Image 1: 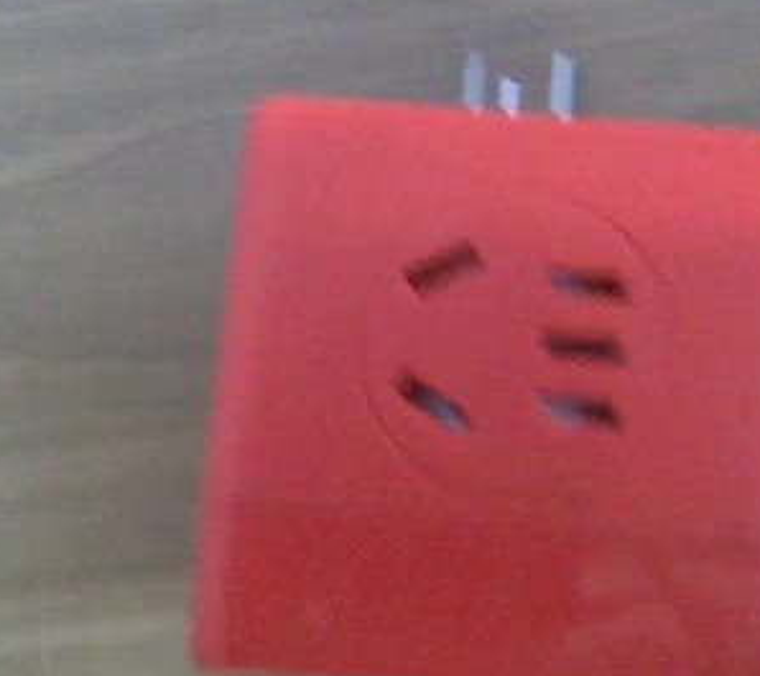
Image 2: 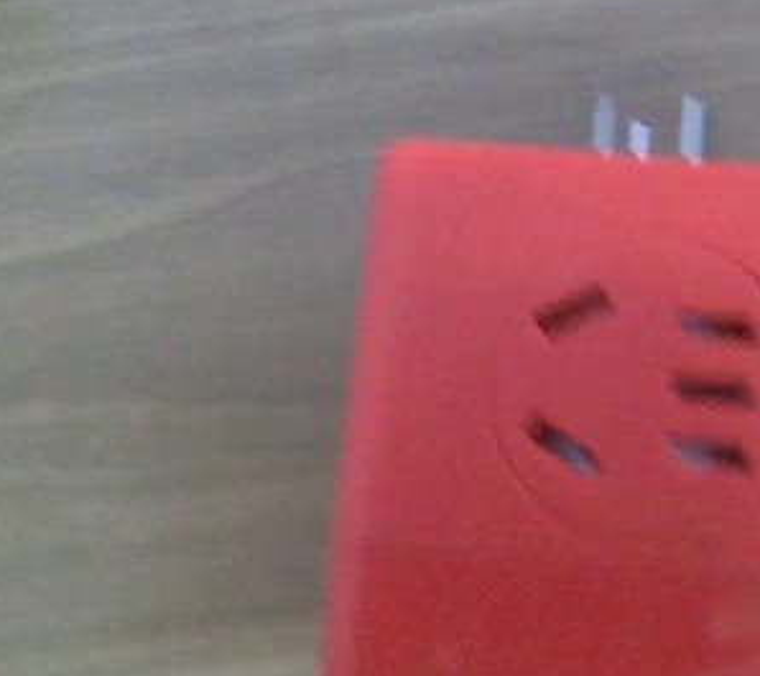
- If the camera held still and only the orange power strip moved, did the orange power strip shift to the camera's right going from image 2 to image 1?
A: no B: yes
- A
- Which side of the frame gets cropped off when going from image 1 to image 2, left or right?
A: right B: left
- A
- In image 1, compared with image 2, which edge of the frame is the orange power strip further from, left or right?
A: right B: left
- A
